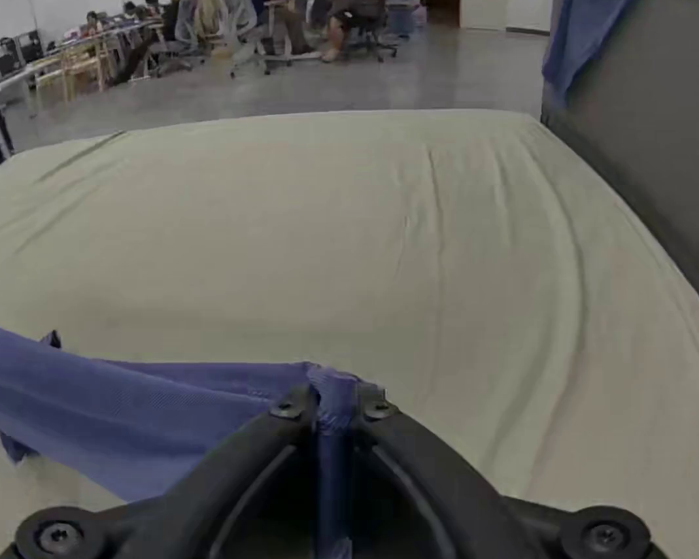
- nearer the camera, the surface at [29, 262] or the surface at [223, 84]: The surface at [29, 262]
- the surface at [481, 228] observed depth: 0.606 m
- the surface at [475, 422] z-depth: 0.374 m
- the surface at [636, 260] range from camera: 0.521 m
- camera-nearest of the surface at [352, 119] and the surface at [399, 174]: The surface at [399, 174]
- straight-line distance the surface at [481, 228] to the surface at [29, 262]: 0.882 m
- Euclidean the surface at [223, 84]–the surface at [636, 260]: 3.797 m
